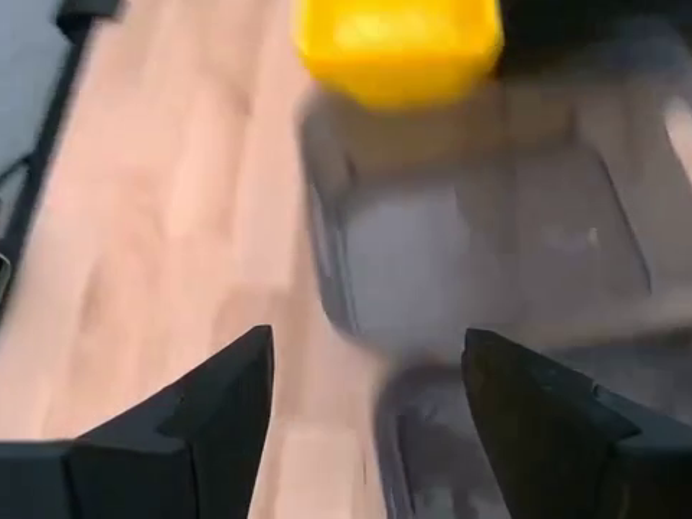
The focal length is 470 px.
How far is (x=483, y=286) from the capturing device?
0.282 m

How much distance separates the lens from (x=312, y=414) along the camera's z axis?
0.869 feet

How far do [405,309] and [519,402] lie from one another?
20.1 cm

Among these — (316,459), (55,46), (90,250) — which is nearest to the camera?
(316,459)

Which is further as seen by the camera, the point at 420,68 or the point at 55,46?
the point at 55,46

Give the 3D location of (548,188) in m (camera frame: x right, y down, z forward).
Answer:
(0.128, -0.045, 0.301)

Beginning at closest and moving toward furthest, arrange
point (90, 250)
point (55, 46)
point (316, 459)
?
point (316, 459), point (90, 250), point (55, 46)

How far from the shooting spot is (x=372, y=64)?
28.8 centimetres

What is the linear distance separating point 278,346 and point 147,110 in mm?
212

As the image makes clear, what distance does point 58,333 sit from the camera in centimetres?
29.4

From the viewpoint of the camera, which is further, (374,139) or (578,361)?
(374,139)

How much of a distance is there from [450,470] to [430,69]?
23.2 centimetres

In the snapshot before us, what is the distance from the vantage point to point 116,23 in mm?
387

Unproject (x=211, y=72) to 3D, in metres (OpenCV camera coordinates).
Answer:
(-0.105, -0.145, 0.359)

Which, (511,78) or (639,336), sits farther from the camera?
(511,78)

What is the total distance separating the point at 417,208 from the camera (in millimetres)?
304

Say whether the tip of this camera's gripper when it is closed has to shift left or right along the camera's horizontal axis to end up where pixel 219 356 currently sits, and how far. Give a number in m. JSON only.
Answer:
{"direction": "left", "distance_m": 0.030}

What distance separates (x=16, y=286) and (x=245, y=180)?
0.171 meters

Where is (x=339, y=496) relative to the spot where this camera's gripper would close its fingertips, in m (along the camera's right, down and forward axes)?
(-0.010, 0.108, 0.140)

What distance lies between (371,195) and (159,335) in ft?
0.532

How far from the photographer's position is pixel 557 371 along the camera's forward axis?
0.268 ft

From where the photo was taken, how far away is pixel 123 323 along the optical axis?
29.3cm

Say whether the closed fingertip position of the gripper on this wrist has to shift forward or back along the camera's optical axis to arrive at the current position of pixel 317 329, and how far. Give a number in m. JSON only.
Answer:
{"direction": "forward", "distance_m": 0.172}

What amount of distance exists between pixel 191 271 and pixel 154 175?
82mm

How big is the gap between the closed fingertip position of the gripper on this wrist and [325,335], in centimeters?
17.4

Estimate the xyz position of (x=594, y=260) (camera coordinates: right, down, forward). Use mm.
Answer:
(147, 0, 281)

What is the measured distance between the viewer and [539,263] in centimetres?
28.3
